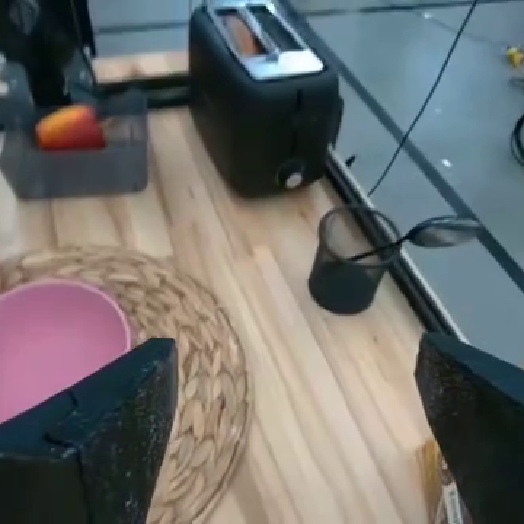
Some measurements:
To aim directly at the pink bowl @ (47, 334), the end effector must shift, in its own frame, down.
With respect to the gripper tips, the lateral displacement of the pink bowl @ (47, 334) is 0.218 m to the left.
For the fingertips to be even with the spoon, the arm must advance 0.360 m.
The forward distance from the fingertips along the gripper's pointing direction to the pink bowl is 0.315 m.
